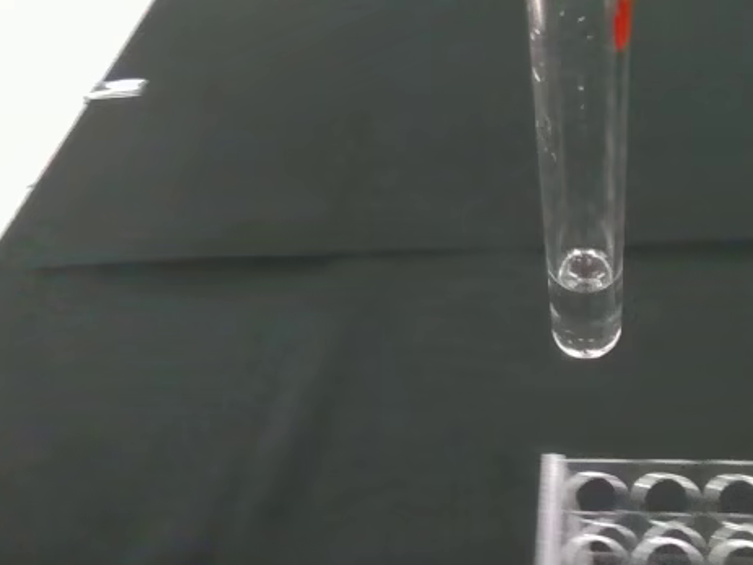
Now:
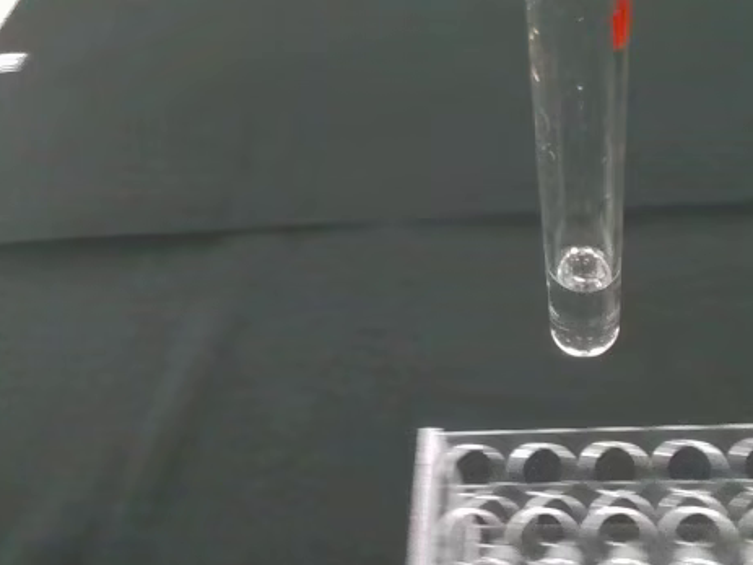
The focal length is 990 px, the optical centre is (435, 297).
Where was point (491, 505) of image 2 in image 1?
[611, 533]
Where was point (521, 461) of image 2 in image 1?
[644, 491]
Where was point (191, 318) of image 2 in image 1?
[306, 338]
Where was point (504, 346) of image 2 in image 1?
[616, 373]
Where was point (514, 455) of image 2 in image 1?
[638, 484]
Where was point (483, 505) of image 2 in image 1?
[602, 532]
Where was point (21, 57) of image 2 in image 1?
[141, 83]
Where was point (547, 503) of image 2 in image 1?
[666, 533]
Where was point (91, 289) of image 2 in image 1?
[211, 307]
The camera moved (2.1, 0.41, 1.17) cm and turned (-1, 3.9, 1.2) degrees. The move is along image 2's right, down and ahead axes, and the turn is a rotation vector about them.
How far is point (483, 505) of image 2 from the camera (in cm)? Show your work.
Same point in image 1: (602, 532)
Lens distortion: small
Corrected for the turn = (602, 532) rotated by (1, -3.9, -1.2) degrees = (537, 509)
Shift in x = 537 - 483 = 54 px
Pixels from centre = 537 - 435 = 102 px
Depth = (focal length × move right - pixels from centre × move ahead) / shift = (990 × 2.1 - 102 × 1.17) / 54 = (2079 - 119.34) / 54 = 1959.66 / 54 = 36.3 cm
